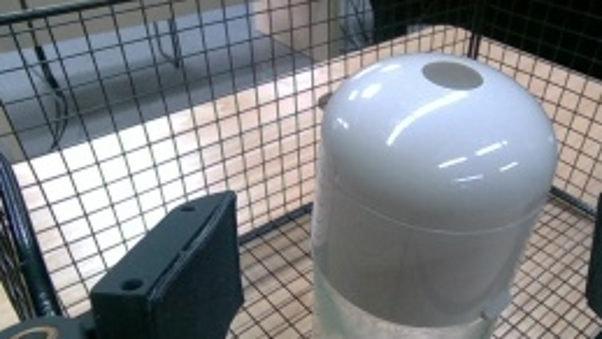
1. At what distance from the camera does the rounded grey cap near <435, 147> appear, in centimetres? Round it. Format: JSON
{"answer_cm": 10}
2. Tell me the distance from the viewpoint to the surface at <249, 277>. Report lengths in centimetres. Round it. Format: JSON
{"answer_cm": 31}
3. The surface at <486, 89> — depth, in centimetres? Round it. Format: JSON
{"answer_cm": 11}
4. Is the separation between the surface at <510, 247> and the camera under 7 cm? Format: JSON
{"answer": false}
